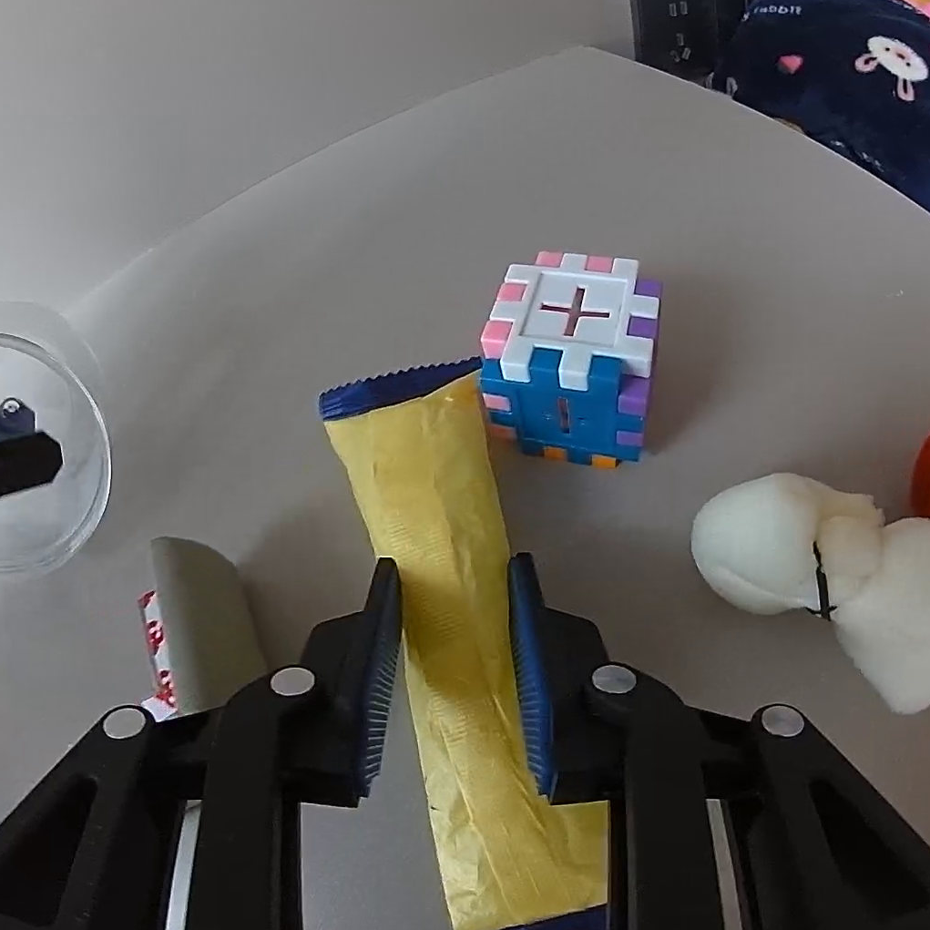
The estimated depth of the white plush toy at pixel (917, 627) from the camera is seven centimetres.
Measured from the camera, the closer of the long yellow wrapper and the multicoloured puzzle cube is the long yellow wrapper.
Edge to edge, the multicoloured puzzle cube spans four centimetres.
